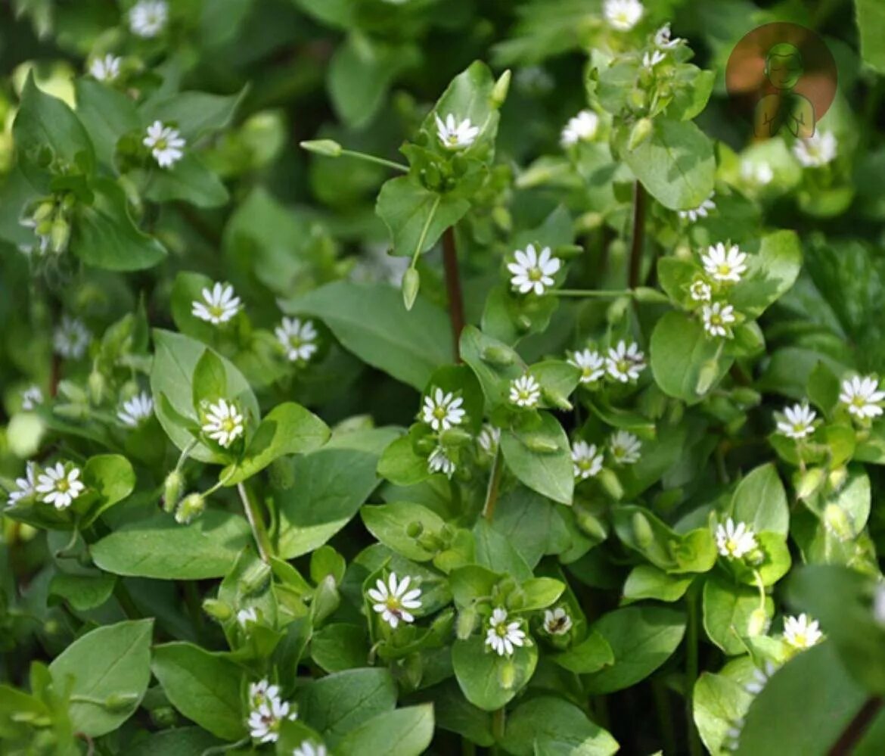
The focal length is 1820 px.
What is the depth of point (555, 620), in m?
0.283
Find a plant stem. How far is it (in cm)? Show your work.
Pixel: (453, 287)
Edge pixels: (448, 228), (460, 360)
Apparent size = sqrt((460 - 448)^2 + (360 - 228)^2) = 133 px
Real size: about 2.3 cm
Distance = focal length * real size / apparent size = 1820 * 2.3 / 133 = 31.5 cm
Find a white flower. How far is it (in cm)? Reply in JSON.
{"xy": [395, 599], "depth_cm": 27.7}
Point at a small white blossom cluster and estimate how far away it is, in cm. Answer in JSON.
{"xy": [266, 712], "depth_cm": 26.8}
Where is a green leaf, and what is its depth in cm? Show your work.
Pixel: (383, 328)
Edge pixels: (282, 302), (451, 359)
Apparent size = sqrt((451 - 282)^2 + (359 - 302)^2) = 178 px
Real size: about 3.2 cm
Distance = focal length * real size / apparent size = 1820 * 3.2 / 178 = 32.7 cm
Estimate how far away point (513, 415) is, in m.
0.285
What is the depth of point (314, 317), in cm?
33.1
